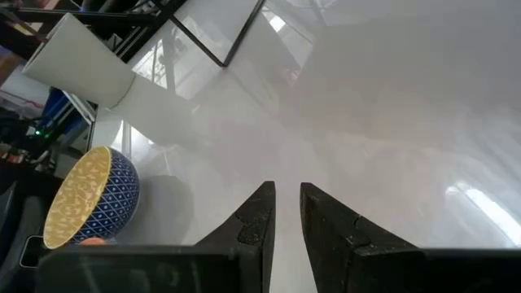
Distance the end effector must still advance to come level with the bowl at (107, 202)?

13.0 cm

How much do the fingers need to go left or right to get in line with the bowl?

16.7 cm to the left

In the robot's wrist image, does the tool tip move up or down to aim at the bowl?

down

